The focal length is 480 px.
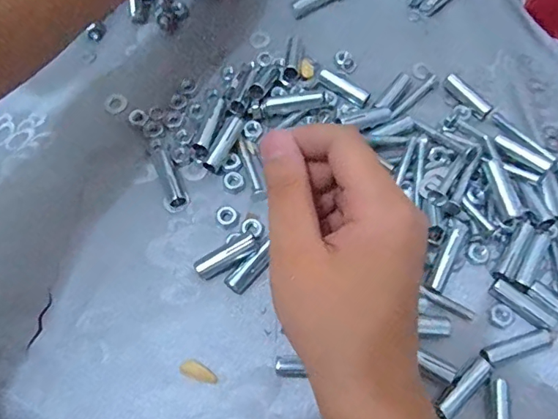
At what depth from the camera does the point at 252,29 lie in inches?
14.47

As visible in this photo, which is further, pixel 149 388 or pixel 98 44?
pixel 98 44

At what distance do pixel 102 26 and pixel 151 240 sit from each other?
0.18 meters

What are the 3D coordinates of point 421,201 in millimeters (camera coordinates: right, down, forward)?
(90, -5, 301)

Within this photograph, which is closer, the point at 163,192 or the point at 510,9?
the point at 163,192

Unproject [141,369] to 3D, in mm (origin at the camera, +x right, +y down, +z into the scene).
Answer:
(-76, 88, 265)

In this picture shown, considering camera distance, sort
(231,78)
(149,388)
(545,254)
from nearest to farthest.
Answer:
1. (149,388)
2. (545,254)
3. (231,78)

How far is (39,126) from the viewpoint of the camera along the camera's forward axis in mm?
331

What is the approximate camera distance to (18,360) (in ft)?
0.86

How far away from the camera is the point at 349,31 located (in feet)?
1.22

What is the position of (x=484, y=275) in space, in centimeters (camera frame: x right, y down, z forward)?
(12.5, 4.0, 29.0)

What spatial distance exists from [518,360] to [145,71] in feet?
1.01

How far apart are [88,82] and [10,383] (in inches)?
8.03

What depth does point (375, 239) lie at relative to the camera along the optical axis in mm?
179

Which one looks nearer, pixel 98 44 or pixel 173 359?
pixel 173 359

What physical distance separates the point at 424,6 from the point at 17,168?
32.5 cm

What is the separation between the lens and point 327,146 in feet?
0.65

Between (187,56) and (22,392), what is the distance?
240 millimetres

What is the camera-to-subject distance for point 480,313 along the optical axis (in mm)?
281

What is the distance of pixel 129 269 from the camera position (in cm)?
28.9

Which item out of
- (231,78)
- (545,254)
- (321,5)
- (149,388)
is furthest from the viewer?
(321,5)

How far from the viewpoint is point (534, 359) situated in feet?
0.89
